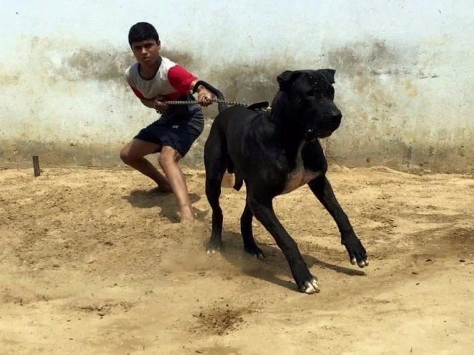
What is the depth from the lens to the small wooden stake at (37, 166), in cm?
743.4
